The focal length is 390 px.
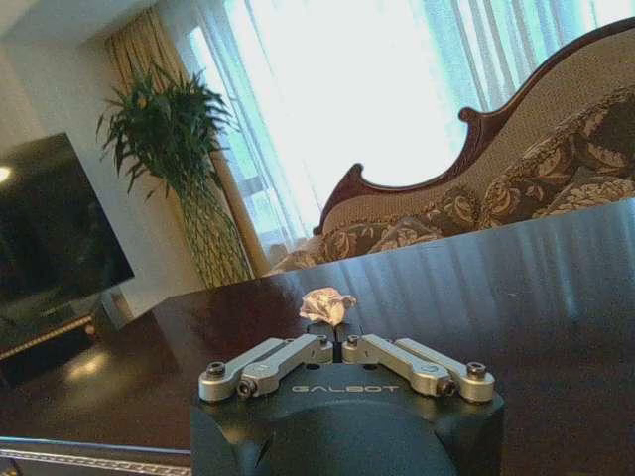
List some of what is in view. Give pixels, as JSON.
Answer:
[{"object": "paper wad", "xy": [326, 304]}, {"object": "tabletop", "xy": [515, 298]}]

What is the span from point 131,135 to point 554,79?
200.3 cm

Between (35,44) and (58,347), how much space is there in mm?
1848

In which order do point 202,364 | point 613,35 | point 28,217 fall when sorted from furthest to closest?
point 28,217 > point 613,35 > point 202,364

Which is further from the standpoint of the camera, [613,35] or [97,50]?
[97,50]

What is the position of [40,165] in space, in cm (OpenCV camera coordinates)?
(-153.6, -42.1, 214.1)

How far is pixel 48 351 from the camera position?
208.6 cm

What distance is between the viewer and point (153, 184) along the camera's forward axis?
9.657 ft

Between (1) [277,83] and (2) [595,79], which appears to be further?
(1) [277,83]

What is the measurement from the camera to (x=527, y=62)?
6.632 ft

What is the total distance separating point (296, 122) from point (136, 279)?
1.54 metres

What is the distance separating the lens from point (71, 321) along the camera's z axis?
7.101 feet

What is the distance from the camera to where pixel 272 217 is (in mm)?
2924

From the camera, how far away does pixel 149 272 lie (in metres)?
2.77

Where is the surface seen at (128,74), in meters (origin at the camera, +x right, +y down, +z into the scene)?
(-1.349, -1.202, 2.782)

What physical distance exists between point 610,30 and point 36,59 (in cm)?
296.2

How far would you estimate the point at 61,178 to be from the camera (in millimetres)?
2186

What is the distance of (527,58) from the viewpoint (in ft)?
6.61
